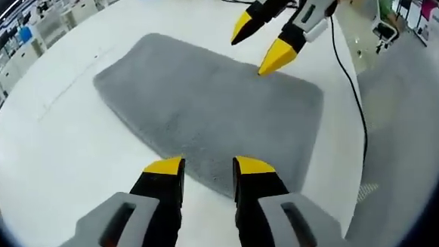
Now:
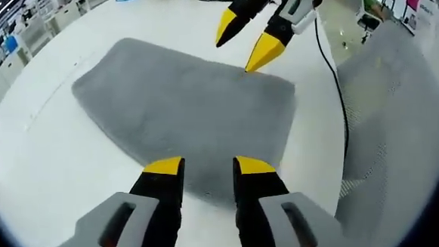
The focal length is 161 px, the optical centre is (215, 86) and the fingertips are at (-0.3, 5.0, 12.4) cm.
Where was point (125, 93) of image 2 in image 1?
[152, 87]
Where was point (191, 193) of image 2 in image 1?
[215, 189]
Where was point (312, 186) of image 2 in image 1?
[333, 190]
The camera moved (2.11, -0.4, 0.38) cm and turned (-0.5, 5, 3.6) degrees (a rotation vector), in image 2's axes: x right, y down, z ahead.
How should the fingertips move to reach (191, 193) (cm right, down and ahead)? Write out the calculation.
Match in image 1: (215, 189)
Lens distortion: too large to triangulate
Estimated depth ≈ 14.2 cm
Right of the camera ≈ -2.5 cm
Down from the camera ≈ 11.5 cm
Offset = (right, down, depth) - fingertips = (-2.5, 11.5, 14.2) - (-0.3, 5.0, 12.4) = (-2.2, 6.5, 1.8) cm
Is that point where the fingertips would close? no
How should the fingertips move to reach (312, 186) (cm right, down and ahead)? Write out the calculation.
Match in image 1: (333, 190)
Lens distortion: too large to triangulate
Estimated depth ≈ 13.4 cm
Right of the camera ≈ 11.4 cm
Down from the camera ≈ 11.8 cm
Offset = (right, down, depth) - fingertips = (11.4, 11.8, 13.4) - (-0.3, 5.0, 12.4) = (11.7, 6.8, 1.0) cm
Is that point where the fingertips would close? no
